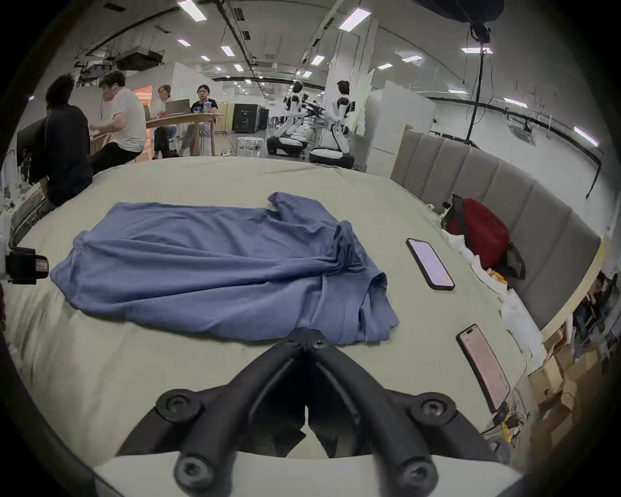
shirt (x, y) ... 202,270
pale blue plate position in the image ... Can't see any pale blue plate.
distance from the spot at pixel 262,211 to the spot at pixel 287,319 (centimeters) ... 24
